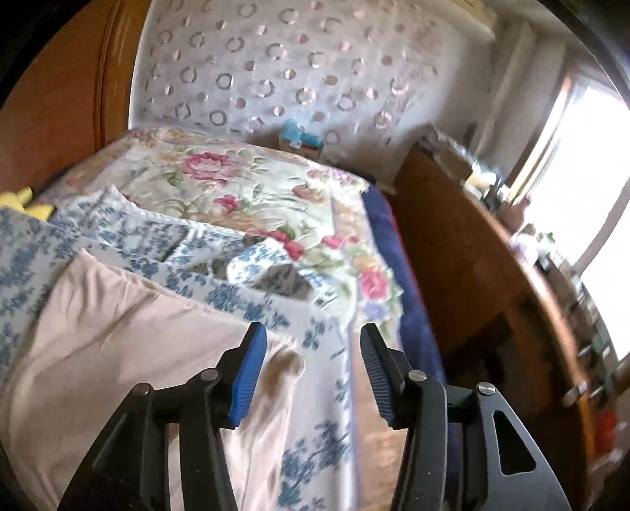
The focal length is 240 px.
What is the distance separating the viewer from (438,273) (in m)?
1.39

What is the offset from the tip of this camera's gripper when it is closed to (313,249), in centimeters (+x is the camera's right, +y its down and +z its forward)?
(0.6, -11.4, 68.1)

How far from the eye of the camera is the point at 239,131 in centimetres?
164.3

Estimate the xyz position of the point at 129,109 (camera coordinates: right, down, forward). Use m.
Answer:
(-1.486, -1.339, 1.324)

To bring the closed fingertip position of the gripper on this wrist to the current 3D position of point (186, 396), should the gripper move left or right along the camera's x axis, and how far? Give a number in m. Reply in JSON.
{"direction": "left", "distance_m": 0.042}

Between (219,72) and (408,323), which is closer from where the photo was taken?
(408,323)

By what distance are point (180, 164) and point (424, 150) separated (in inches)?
65.31

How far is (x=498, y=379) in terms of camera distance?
0.89m

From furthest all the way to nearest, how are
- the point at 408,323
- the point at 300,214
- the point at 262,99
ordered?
the point at 262,99, the point at 300,214, the point at 408,323

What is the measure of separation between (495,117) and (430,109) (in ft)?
1.74

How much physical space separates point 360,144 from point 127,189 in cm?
164.2

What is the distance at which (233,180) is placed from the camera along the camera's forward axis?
3.120ft

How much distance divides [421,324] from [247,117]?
1752mm

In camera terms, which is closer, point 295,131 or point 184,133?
point 184,133

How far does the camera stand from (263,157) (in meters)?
1.18

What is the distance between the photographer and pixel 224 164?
1018mm

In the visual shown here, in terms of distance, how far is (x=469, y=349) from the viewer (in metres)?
1.10

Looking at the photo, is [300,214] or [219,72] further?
[219,72]

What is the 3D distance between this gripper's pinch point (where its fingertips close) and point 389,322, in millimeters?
627

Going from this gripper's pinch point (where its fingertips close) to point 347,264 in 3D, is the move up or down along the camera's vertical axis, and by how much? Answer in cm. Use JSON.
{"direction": "up", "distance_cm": 6.5}

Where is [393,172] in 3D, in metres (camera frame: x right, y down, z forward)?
(0.694, -0.845, 1.929)

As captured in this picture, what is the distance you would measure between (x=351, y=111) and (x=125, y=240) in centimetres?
169.4

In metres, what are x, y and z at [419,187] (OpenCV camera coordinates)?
(0.782, -0.619, 1.637)

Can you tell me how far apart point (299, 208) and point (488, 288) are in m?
0.99

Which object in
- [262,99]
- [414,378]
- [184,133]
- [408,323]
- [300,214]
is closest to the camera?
[414,378]

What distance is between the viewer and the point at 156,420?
60mm

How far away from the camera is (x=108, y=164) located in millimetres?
740
